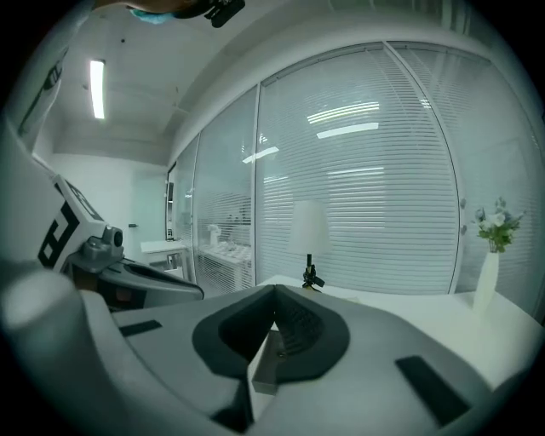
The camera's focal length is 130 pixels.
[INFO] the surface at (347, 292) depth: 48.0 cm
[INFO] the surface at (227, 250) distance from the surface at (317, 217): 90.7 cm
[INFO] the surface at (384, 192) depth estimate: 44.8 cm
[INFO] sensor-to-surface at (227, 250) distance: 107.3 cm
